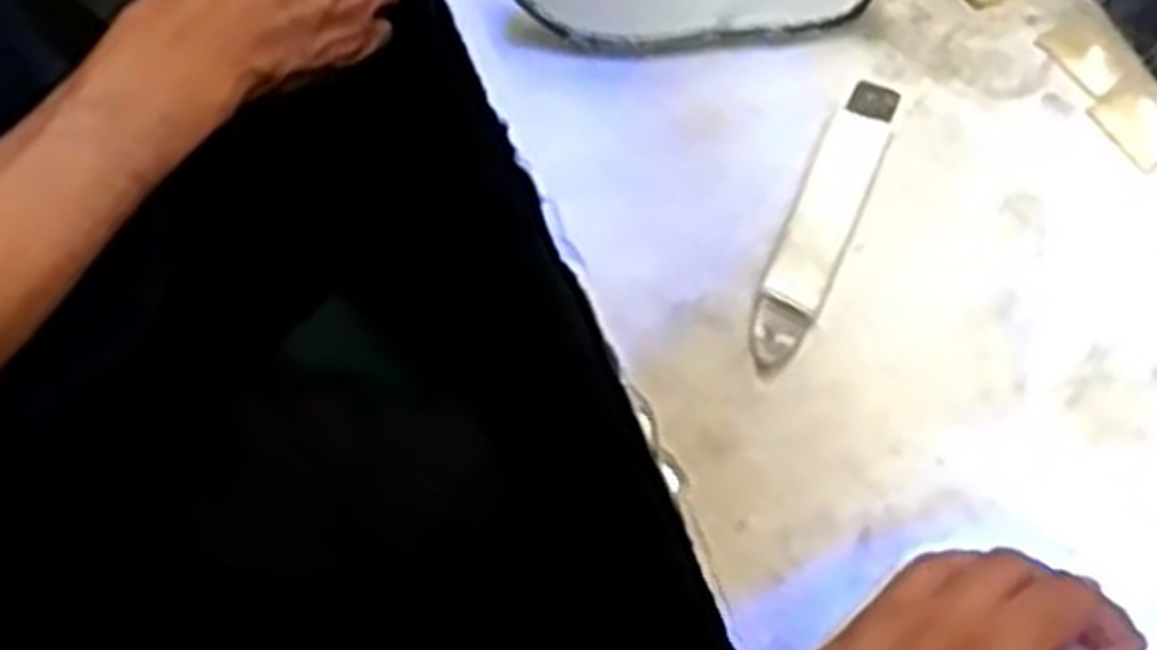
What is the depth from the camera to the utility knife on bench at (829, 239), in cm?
66.5
